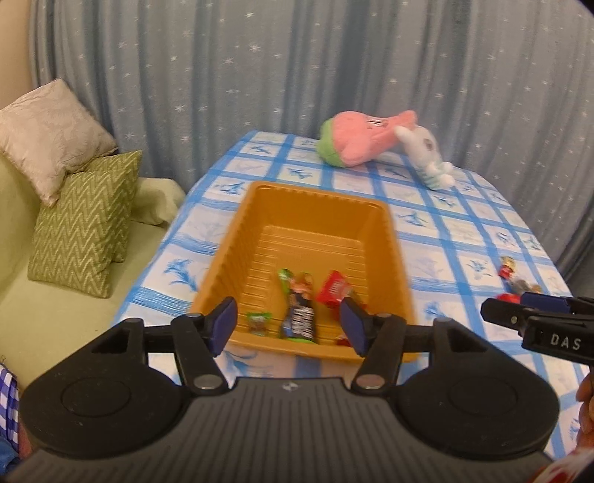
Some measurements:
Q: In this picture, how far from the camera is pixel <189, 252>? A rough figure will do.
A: 38cm
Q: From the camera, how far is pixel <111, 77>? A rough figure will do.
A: 75cm
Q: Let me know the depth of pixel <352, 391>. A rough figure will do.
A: 6cm
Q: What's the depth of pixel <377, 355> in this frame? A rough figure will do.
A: 7cm
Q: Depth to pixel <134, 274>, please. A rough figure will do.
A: 75cm
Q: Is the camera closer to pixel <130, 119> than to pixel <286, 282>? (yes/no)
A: no
